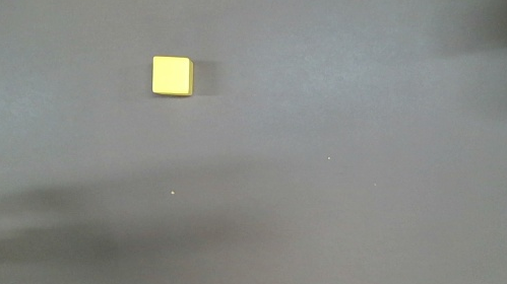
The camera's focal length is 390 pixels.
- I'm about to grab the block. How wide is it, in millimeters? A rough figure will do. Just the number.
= 57
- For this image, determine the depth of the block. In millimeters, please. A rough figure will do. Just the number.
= 541
